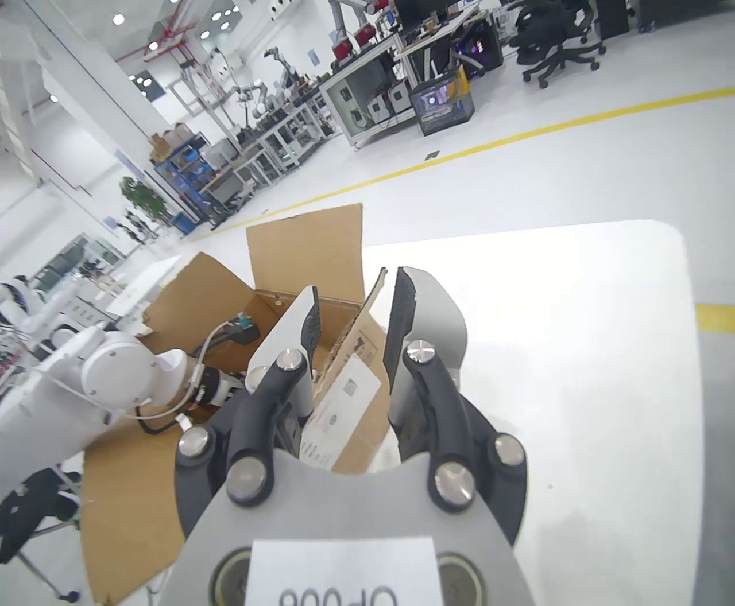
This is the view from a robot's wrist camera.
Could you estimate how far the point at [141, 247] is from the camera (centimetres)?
It's 568 cm away.
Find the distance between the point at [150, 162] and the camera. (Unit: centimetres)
Depth: 513 cm.
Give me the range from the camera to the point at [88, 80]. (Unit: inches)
The point at [88, 80] sits about 172 in away.
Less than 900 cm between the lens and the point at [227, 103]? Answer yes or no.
Yes.
